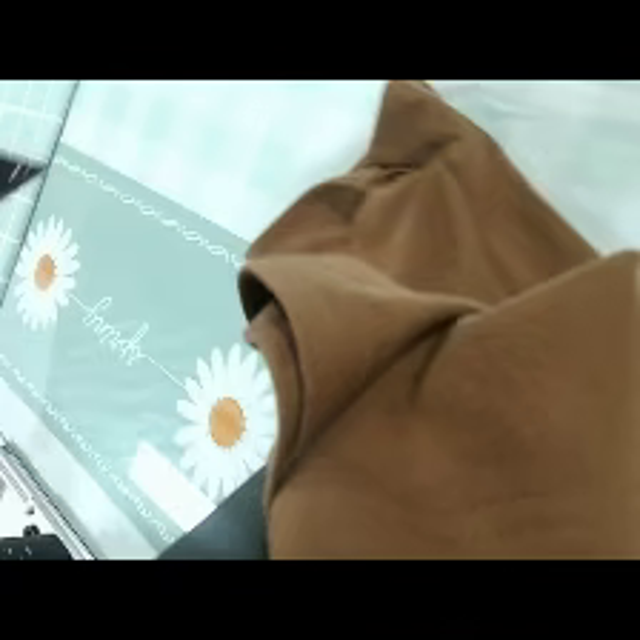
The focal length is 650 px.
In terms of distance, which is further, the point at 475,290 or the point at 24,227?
the point at 24,227

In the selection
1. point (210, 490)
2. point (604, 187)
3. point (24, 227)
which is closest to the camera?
point (604, 187)

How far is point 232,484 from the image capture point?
0.536 meters

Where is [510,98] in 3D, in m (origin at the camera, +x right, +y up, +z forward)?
(0.148, 0.164, 0.418)

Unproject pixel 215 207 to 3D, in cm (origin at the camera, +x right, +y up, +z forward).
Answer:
(-5.6, 13.4, 58.9)

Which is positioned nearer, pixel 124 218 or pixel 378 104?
pixel 378 104

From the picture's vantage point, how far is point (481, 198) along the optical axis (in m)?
0.404

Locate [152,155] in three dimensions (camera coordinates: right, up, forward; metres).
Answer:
(-0.125, 0.200, 0.655)

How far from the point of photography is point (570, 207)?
1.262ft

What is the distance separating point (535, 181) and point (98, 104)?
511 millimetres

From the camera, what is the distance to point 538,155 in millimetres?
401

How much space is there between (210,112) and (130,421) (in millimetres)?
300

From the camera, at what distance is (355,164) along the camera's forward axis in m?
0.487

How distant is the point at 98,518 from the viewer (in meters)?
0.644

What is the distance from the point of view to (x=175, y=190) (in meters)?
0.627

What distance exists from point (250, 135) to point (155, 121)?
138mm

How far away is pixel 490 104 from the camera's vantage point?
425mm

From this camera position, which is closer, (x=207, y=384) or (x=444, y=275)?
(x=444, y=275)

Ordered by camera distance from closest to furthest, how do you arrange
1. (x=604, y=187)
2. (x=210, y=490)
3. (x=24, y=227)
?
(x=604, y=187) < (x=210, y=490) < (x=24, y=227)

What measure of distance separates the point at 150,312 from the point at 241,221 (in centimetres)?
13.5

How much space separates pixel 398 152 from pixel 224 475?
28.7 centimetres

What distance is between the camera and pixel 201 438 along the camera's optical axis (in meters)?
0.566

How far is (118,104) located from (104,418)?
0.334 m
